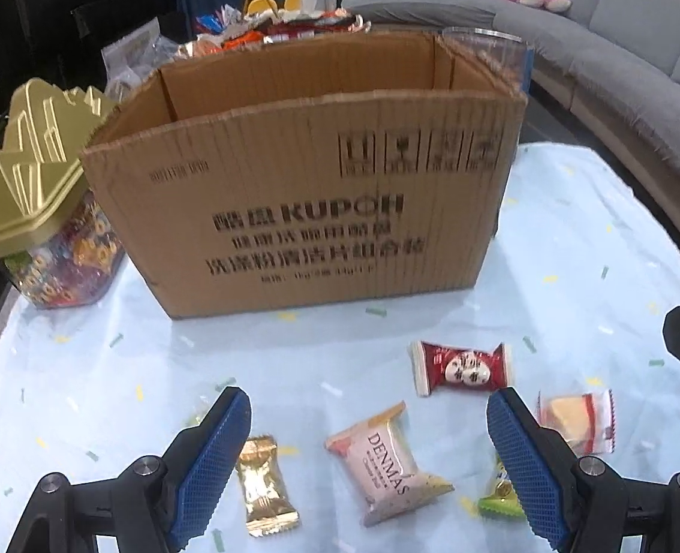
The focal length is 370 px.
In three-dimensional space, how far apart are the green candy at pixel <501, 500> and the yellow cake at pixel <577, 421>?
Around 0.07m
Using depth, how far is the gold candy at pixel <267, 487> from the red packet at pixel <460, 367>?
Around 0.13m
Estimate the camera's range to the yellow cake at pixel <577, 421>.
Around 0.18m
